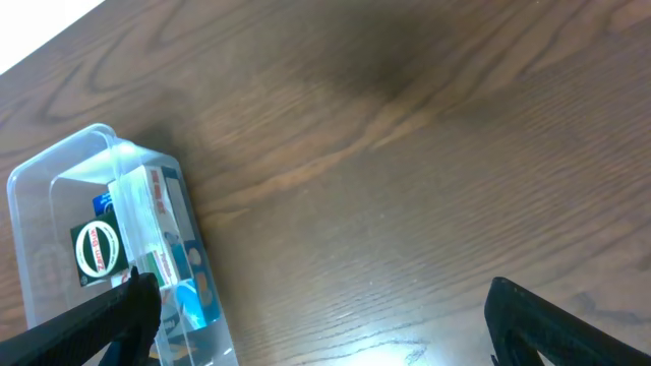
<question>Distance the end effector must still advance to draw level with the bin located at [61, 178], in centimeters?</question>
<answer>23.6 centimeters</answer>
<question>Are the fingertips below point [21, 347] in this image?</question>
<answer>no</answer>
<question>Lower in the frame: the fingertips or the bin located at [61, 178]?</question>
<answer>the fingertips</answer>
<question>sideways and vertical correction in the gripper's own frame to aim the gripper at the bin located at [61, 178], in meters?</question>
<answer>left: 0.272 meters, down: 0.067 meters</answer>
